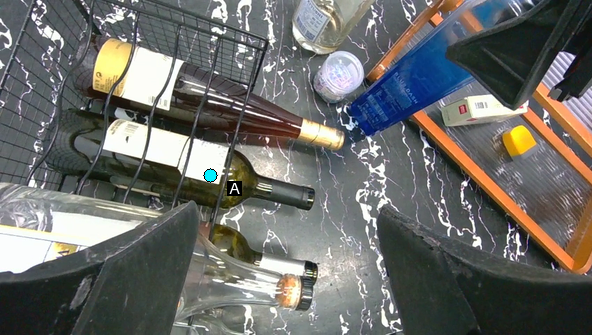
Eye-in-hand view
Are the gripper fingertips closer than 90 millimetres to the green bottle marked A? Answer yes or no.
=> no
